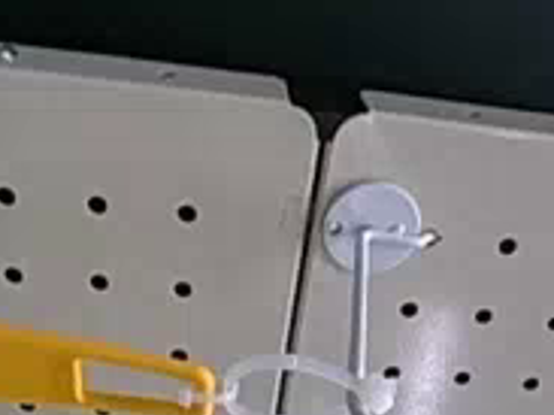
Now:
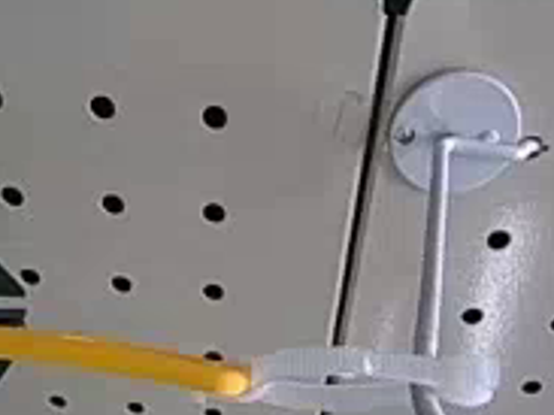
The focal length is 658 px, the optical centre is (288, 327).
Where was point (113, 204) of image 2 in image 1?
[99, 282]
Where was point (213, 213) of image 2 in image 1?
[182, 290]
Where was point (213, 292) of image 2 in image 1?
[179, 355]
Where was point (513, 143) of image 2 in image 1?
[415, 235]
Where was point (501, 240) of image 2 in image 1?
[411, 310]
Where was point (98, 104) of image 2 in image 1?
[93, 202]
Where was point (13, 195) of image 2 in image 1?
[14, 274]
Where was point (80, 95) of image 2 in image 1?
[79, 195]
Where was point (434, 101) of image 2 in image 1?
[355, 203]
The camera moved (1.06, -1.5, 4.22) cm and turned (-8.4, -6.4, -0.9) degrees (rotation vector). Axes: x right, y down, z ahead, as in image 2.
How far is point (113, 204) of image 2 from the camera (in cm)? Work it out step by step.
In image 1: (99, 282)
Lens distortion: small
With the camera's turn undone = (99, 282) rotated by (8.4, 6.4, 0.9) degrees = (175, 183)
Shift in x = 175 - 113 = 62 px
Pixels from centre = 175 - 288 = -113 px
Depth = (focal length · move right - pixels from centre · move ahead) / shift = (658 · 1.06 - (-113) · 4.22) / 62 = (697.48 - (-476.86)) / 62 = 1174.34 / 62 = 18.9 cm
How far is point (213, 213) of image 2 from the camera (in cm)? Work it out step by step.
In image 1: (182, 290)
Lens distortion: small
With the camera's turn undone = (182, 290) rotated by (8.4, 6.4, 0.9) degrees = (257, 192)
Shift in x = 257 - 213 = 44 px
Pixels from centre = 257 - 288 = -31 px
Depth = (focal length · move right - pixels from centre · move ahead) / shift = (658 · 1.06 - (-31) · 4.22) / 44 = (697.48 - (-130.82)) / 44 = 828.3 / 44 = 18.8 cm
